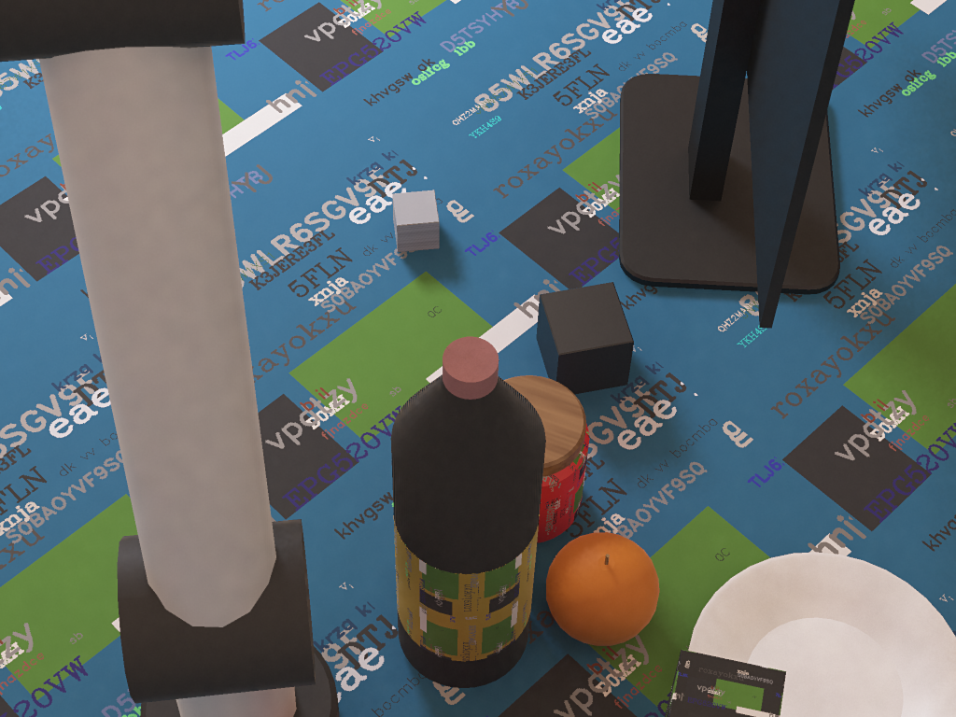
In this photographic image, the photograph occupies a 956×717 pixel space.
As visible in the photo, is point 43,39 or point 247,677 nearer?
point 43,39

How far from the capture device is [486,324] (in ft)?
4.472

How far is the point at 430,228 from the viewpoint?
54.44 inches

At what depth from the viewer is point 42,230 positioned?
140.8 cm

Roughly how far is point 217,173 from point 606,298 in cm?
54.9

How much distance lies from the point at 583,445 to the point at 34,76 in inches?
23.91

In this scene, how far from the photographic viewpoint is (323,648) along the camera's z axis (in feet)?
3.953

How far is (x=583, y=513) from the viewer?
126.9 cm

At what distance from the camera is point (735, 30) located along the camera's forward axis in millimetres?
1276

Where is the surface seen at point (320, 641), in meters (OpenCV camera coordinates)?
(-0.105, 0.189, 1.208)

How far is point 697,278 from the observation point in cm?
138.0

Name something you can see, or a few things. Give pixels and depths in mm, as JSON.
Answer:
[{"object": "cube", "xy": [415, 220], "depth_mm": 1378}, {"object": "monitor", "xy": [710, 189], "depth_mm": 1415}]

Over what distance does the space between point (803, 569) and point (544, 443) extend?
0.287m

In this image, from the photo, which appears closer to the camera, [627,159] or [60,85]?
[60,85]

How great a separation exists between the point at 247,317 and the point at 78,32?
0.660m

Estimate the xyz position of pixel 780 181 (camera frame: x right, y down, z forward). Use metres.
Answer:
(0.188, -0.110, 1.126)

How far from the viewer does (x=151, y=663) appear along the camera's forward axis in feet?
3.261

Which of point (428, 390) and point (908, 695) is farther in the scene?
point (908, 695)
